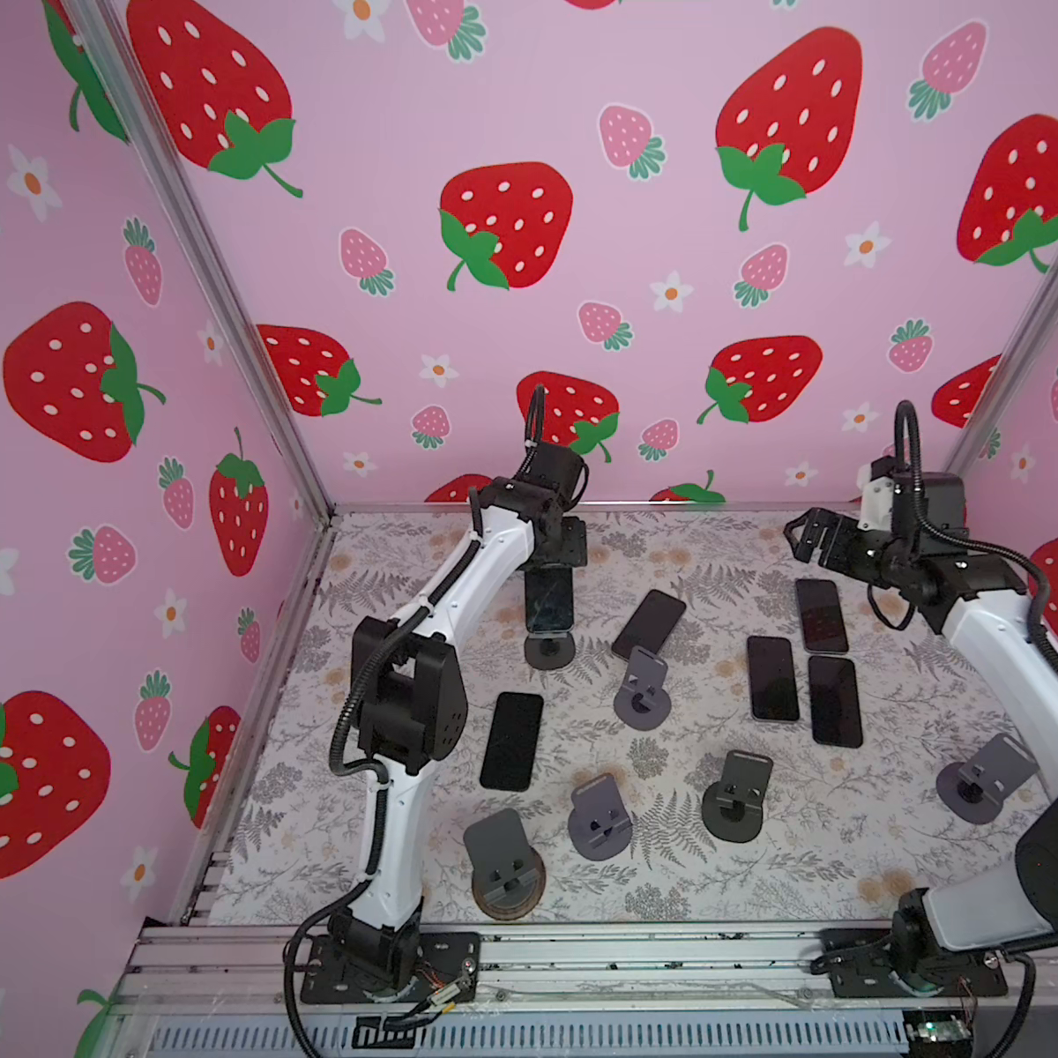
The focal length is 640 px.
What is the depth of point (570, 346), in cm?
101.7
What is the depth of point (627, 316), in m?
0.983
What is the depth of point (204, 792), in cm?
90.4
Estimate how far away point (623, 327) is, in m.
0.998
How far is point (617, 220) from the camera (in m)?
0.882
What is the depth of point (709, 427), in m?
1.141
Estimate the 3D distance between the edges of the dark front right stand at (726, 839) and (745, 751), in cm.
14.5
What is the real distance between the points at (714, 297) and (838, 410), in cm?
31.8
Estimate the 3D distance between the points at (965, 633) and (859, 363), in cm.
63.1
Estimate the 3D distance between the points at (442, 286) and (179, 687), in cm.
65.9
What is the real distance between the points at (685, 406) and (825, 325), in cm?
24.9
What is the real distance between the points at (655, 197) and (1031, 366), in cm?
64.7
